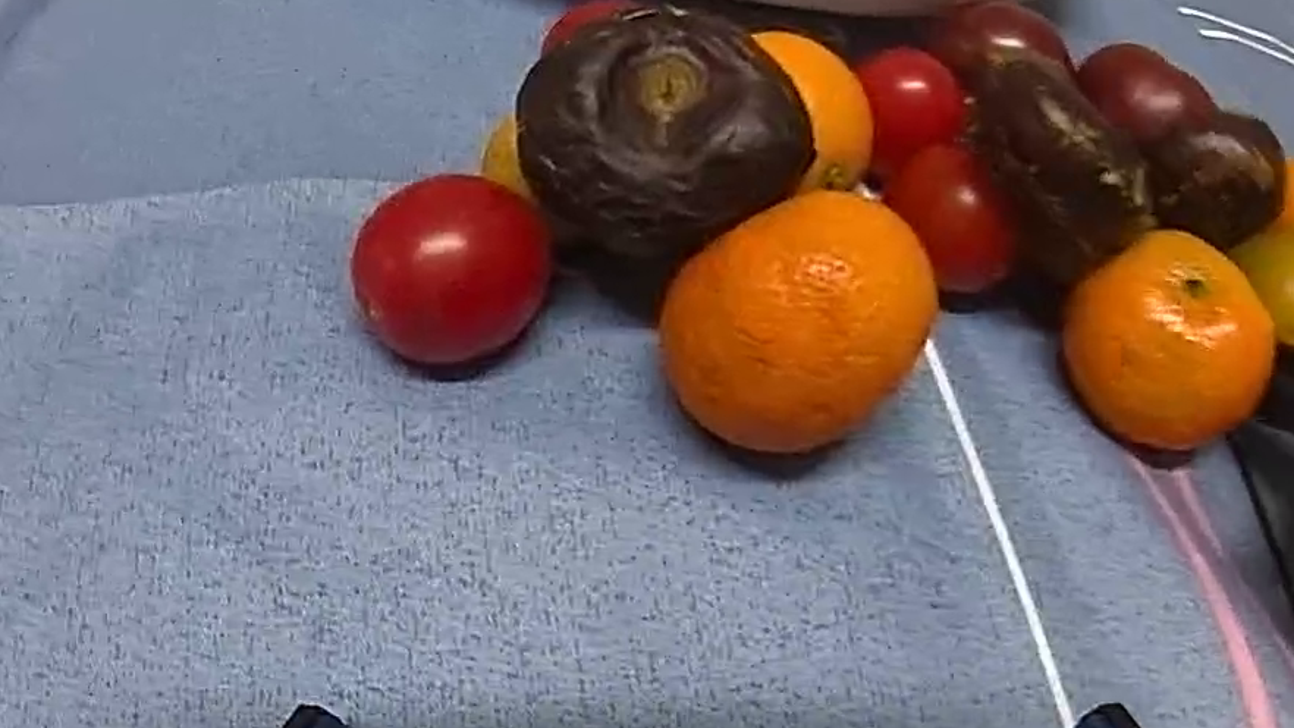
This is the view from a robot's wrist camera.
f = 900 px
Q1. Tell me the width of the orange fruit at (791,328) in the real world. In millimeters, please. Digits only.
A1. 43

